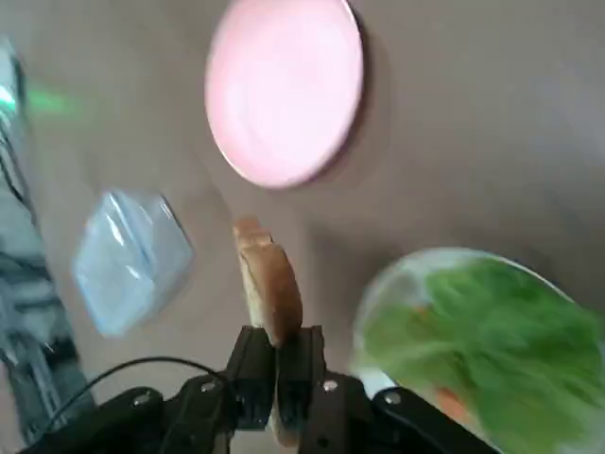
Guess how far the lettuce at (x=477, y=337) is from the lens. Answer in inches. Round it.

10 in

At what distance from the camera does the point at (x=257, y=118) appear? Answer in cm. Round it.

40 cm

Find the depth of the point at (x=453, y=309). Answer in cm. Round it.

27 cm

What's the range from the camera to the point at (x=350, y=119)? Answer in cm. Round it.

31 cm

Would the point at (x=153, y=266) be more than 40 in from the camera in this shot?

No

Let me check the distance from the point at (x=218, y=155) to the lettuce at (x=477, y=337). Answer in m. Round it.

0.35 m

